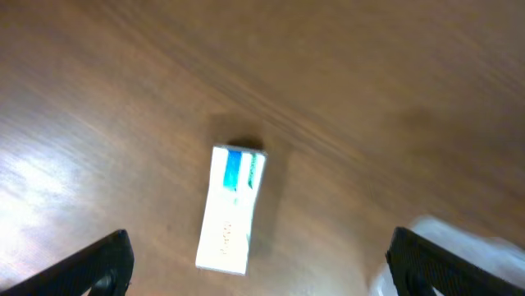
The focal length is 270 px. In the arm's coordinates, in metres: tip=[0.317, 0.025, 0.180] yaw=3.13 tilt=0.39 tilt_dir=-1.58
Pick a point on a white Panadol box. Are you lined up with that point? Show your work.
White Panadol box: at (238, 163)
Where the gripper would land: (262, 174)
Offset right in the image ≈ -0.022 m
Offset up in the image ≈ 0.011 m
Image right, in the arm's axes = (cos(yaw), sin(yaw)) = (cos(3.13), sin(3.13)) = (-1.000, 0.012)
Image up, in the arm's axes = (-sin(yaw), cos(yaw)) = (-0.012, -1.000)
Move = offset right × image right + offset up × image up = -0.022 × (-1.000, 0.012) + 0.011 × (-0.012, -1.000) = (0.022, -0.011) m
New position = tip + move = (0.317, 0.025) + (0.022, -0.011) = (0.339, 0.014) m
Length of the move = √(0.022² + (-0.011)²) = 0.025 m
Lined up (within 0.02 m)? 0.025 ≥ 0.02, so no
